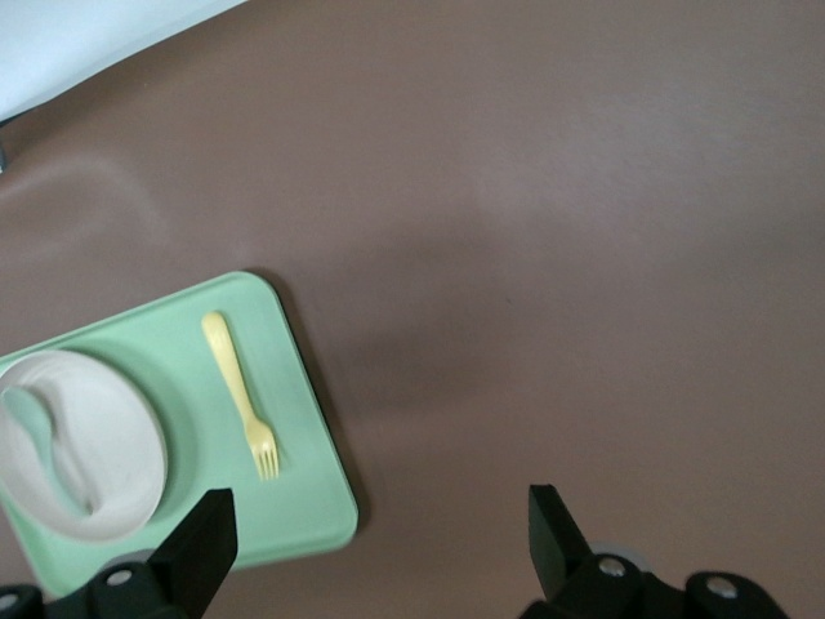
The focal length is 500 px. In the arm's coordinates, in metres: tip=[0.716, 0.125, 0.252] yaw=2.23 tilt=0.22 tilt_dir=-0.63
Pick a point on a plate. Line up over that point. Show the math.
Plate: at (110, 450)
Where the gripper would land: (464, 331)
Error right in the image ≈ -0.346 m
Error up in the image ≈ -0.129 m
Image right, in the arm's axes = (cos(yaw), sin(yaw)) = (cos(2.23), sin(2.23)) = (-0.612, 0.790)
Image up, in the arm's axes = (-sin(yaw), cos(yaw)) = (-0.790, -0.612)
Move = error right × image right + error up × image up = -0.346 × (-0.612, 0.790) + (-0.129) × (-0.790, -0.612) = (0.314, -0.194) m
Goal = tip + move = (0.716, 0.125) + (0.314, -0.194) = (1.030, -0.069) m
Length of the move = √(0.314² + (-0.194)²) = 0.369 m
Already lined up (within 0.02 m)? 0.369 ≥ 0.02, so no
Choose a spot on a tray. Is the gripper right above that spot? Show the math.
Tray: at (297, 515)
Where the gripper would land: (464, 331)
Error right in the image ≈ -0.155 m
Error up in the image ≈ -0.181 m
Image right, in the arm's axes = (cos(yaw), sin(yaw)) = (cos(2.23), sin(2.23)) = (-0.612, 0.790)
Image up, in the arm's axes = (-sin(yaw), cos(yaw)) = (-0.790, -0.612)
Move = error right × image right + error up × image up = -0.155 × (-0.612, 0.790) + (-0.181) × (-0.790, -0.612) = (0.238, -0.012) m
Goal = tip + move = (0.716, 0.125) + (0.238, -0.012) = (0.954, 0.113) m
Length of the move = √(0.238² + (-0.012)²) = 0.238 m
Lined up (within 0.02 m)? 0.238 ≥ 0.02, so no
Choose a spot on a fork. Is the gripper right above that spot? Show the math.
Fork: at (259, 435)
Where the gripper would land: (464, 331)
Error right in the image ≈ -0.187 m
Error up in the image ≈ -0.102 m
Image right, in the arm's axes = (cos(yaw), sin(yaw)) = (cos(2.23), sin(2.23)) = (-0.612, 0.790)
Image up, in the arm's axes = (-sin(yaw), cos(yaw)) = (-0.790, -0.612)
Move = error right × image right + error up × image up = -0.187 × (-0.612, 0.790) + (-0.102) × (-0.790, -0.612) = (0.195, -0.085) m
Goal = tip + move = (0.716, 0.125) + (0.195, -0.085) = (0.911, 0.040) m
Length of the move = √(0.195² + (-0.085)²) = 0.213 m
Lined up (within 0.02 m)? 0.213 ≥ 0.02, so no
